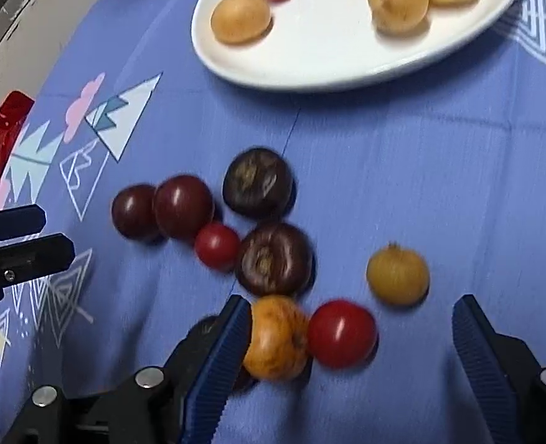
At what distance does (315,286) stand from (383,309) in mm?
37

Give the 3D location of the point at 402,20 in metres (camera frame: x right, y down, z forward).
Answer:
(0.073, -0.121, 0.195)

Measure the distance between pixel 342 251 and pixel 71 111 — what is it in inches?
14.56

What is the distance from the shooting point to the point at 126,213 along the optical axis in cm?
23.2

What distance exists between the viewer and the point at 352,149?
0.211m

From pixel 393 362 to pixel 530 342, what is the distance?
0.213ft

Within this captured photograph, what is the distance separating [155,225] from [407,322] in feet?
0.525

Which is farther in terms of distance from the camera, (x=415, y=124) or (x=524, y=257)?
(x=415, y=124)

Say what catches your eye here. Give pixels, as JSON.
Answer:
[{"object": "white plate", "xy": [332, 71]}]

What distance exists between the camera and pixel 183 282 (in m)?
0.235

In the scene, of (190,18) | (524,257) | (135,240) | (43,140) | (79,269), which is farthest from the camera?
(43,140)

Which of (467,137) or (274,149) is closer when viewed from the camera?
(467,137)

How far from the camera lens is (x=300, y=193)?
0.217 meters

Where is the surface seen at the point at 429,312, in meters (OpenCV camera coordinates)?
(0.071, 0.043, 0.164)

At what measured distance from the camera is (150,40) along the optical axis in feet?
1.197

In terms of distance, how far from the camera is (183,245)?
0.802 ft

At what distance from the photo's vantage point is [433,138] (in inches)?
7.51

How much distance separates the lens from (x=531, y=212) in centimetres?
15.5
